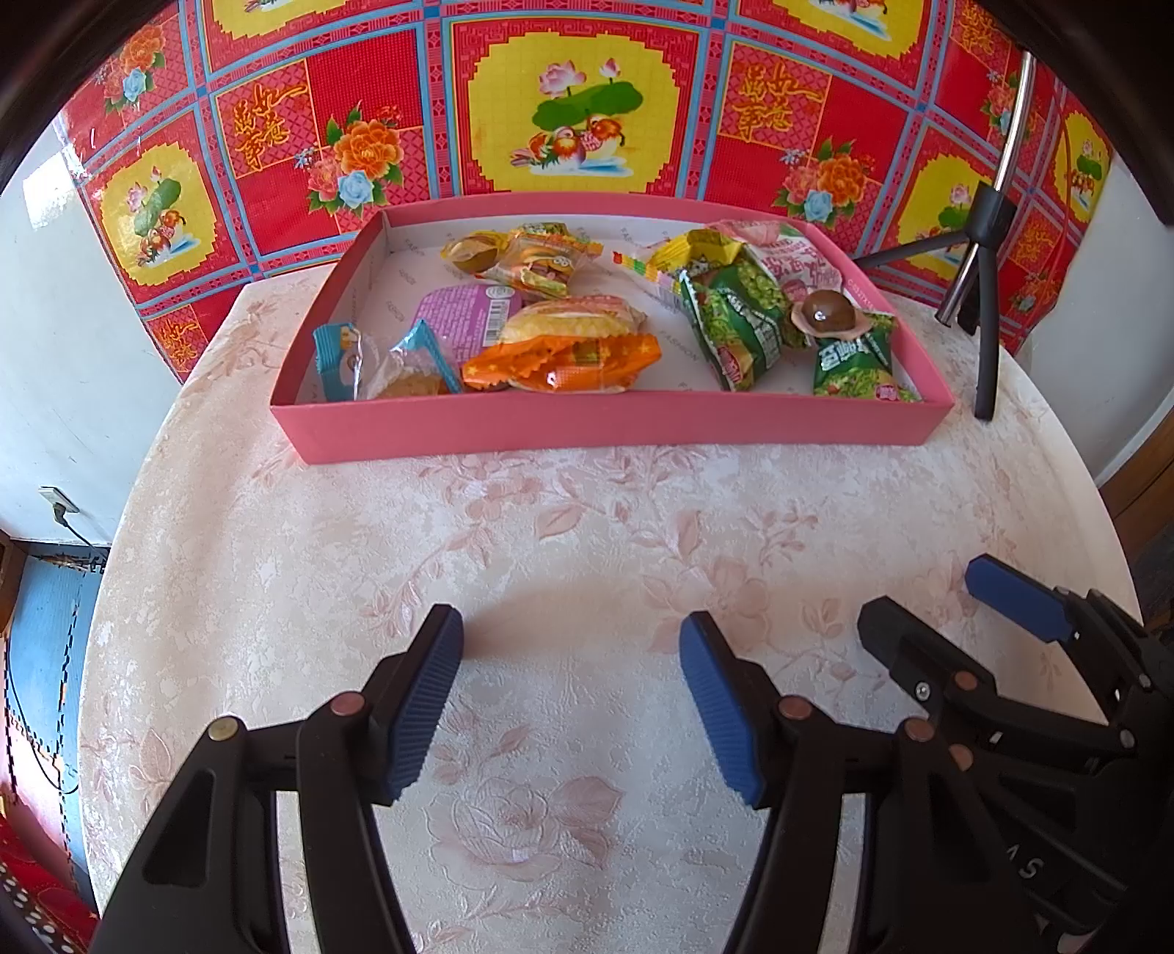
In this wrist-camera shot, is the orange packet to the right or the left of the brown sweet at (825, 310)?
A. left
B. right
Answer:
A
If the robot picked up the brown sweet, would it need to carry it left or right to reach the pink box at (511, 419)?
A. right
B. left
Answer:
B
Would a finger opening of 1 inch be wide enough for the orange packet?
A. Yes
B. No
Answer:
A
